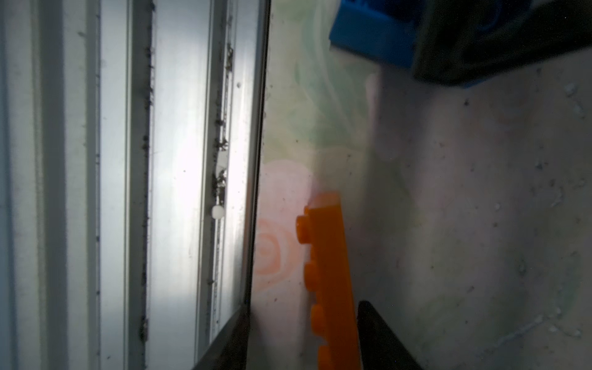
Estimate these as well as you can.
**How far is the rail at 179,161 from where the picture was taken, in millimetres? Number only.**
88

**Tell me how far into the scene point 161,235 sits, measured from the camera. Give it in millimetres. Number only.**
90

**Depth to point 474,175, please. Give it in millimetres. Number only.**
99

**How much distance separates the camera from point 267,122, in millimetres? Number only.**
90

**I need to know if point 83,100 is closer than 70 mm to the camera. Yes or no?**
No.

**Where along the depth axis is point 500,298, counting from the camera, in millimetres? Number only.**
105

